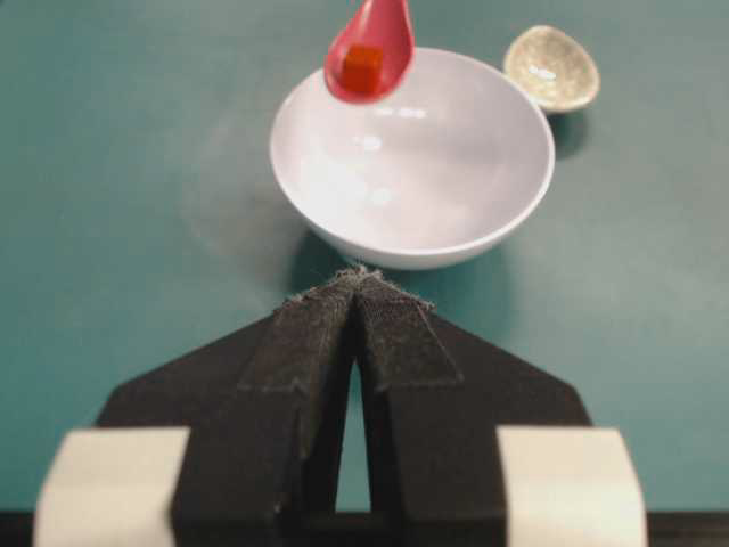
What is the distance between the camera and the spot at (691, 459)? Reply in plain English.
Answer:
Along the camera's viewing axis, the spot at (691, 459) is 0.294 metres out.
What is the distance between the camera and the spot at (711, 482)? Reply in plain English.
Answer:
Along the camera's viewing axis, the spot at (711, 482) is 0.288 metres out.
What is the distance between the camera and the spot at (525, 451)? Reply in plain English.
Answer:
Along the camera's viewing axis, the spot at (525, 451) is 0.074 metres out.
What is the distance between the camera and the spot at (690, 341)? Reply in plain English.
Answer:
Along the camera's viewing axis, the spot at (690, 341) is 0.325 metres out.
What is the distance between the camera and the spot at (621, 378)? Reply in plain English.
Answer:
Along the camera's viewing axis, the spot at (621, 378) is 0.315 metres out.
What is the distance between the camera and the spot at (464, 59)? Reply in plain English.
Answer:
Along the camera's viewing axis, the spot at (464, 59) is 0.360 metres out.
